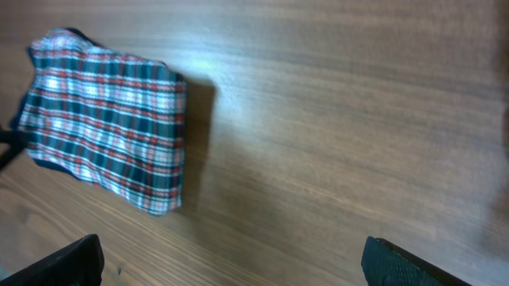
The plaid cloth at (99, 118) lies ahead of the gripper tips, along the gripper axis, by 33.9 cm.
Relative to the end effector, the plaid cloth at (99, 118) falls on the left.
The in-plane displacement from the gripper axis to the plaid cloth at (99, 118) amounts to 22.4 cm to the left and 6.2 cm down.
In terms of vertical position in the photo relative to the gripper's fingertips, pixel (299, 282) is further down.
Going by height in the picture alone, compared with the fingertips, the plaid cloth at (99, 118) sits higher.
